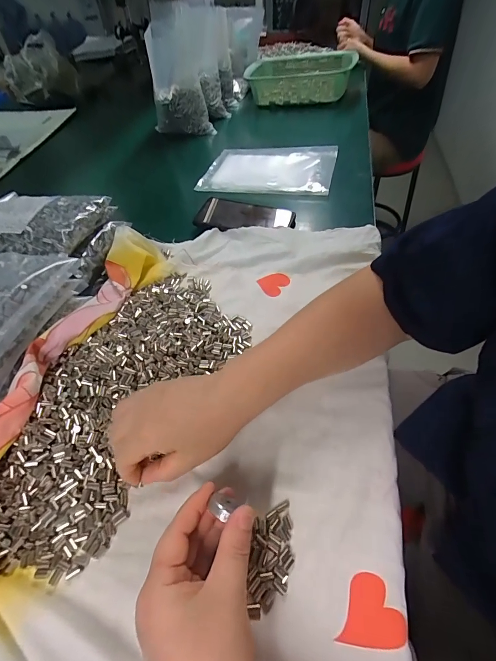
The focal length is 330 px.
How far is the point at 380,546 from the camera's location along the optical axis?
25.9cm

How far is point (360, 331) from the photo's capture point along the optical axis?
0.30 meters

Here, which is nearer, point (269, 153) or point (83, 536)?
point (83, 536)

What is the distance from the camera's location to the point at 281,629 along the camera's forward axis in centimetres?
23.3

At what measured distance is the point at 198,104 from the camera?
0.84 m

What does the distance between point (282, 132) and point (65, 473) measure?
3.274 feet

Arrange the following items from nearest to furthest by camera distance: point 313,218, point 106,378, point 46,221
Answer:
point 106,378
point 46,221
point 313,218

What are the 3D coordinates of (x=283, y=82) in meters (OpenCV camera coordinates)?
(0.097, -0.677, 0.909)

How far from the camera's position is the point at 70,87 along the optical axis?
3.612 ft

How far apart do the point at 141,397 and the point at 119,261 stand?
26.9 centimetres

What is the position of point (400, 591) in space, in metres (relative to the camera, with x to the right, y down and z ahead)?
(0.110, 0.189, 0.241)

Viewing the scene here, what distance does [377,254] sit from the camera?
482mm

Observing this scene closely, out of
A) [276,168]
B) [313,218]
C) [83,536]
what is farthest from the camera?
[276,168]

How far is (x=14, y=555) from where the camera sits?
0.899 ft

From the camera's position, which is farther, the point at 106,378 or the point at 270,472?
the point at 106,378

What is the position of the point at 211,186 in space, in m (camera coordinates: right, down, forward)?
(-0.072, -0.288, 0.668)

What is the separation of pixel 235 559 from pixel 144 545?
108 mm

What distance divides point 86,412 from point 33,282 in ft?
0.51

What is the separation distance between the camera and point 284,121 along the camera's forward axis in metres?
0.95

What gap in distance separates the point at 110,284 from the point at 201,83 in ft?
2.33

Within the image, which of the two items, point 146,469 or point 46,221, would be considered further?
point 46,221

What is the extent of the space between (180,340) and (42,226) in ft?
0.78

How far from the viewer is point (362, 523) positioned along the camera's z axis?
0.27 m
